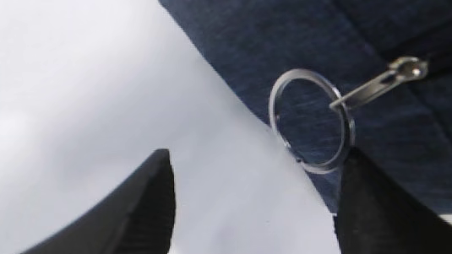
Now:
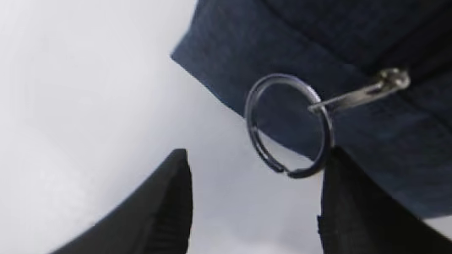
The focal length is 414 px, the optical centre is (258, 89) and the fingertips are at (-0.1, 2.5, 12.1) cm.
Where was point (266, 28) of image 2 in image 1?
out of view
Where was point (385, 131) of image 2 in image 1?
[377, 119]
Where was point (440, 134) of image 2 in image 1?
[433, 132]
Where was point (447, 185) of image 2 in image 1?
[421, 184]
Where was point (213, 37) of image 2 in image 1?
out of view
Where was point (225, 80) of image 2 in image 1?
[220, 34]
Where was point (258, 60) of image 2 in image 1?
[271, 18]
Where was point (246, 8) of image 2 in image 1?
out of view
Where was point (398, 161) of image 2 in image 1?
[378, 152]
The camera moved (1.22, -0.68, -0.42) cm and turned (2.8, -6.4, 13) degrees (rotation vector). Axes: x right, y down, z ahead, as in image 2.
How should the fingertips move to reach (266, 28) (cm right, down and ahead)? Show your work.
In image 1: out of view, so can't triangulate
Depth ≈ 10.2 cm
Right of the camera = (x − centre x) × depth ÷ focal length = (266 − 258) × 10.2 ÷ 414 = 0.2 cm
Down from the camera = (y − centre y) × depth ÷ focal length = (28 − 89) × 10.2 ÷ 414 = -1.5 cm
Offset = (right, down, depth) − fingertips = (0.2, -1.5, 10.2) − (-0.1, 2.5, 12.1) = (0.3, -4.0, -1.9) cm
Would closing now pinch that exact spot? no
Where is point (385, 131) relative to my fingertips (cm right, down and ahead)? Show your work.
In image 1: (377, 119)
Lens distortion: small
Without the rotation = (377, 119) rotated by (-2.8, 6.4, -13) degrees = (435, 107)
Parallax in x = 435 − 385 = 50 px
Pixels from centre = 435 − 258 = 177 px
Depth = (focal length × move right − pixels from centre × move ahead) ÷ parallax = (414 × 1.22 − 177 × (-0.42)) ÷ 50 = (505.08 − (-74.34)) ÷ 50 = 579.42 ÷ 50 = 11.6 cm
Right of the camera = (x − centre x) × depth ÷ focal length = (385 − 258) × 11.6 ÷ 414 = 3.6 cm
Down from the camera = (y − centre y) × depth ÷ focal length = (131 − 89) × 11.6 ÷ 414 = 1.2 cm
Offset = (right, down, depth) − fingertips = (3.6, 1.2, 11.6) − (-0.1, 2.5, 12.1) = (3.7, -1.3, -0.5) cm
Would closing now pinch that exact spot? maybe
